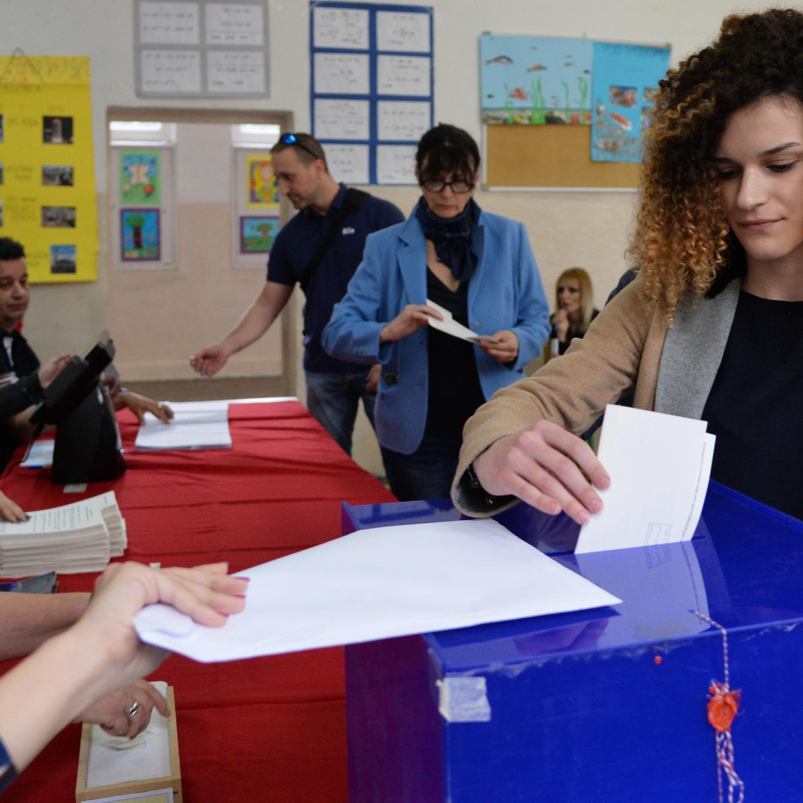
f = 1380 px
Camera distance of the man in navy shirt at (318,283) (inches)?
189.8 inches
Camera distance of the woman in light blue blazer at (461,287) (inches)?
154.5 inches
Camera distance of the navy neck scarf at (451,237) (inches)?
153.2 inches
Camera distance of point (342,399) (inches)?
189.9 inches
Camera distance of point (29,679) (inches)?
76.9 inches
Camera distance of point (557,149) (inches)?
246.8 inches
